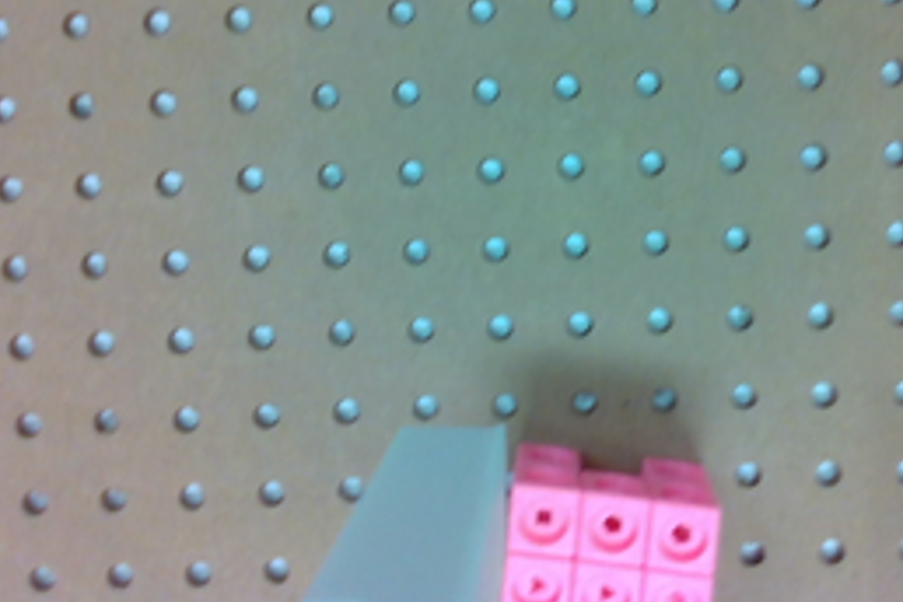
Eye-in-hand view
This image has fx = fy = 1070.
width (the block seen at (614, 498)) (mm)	19
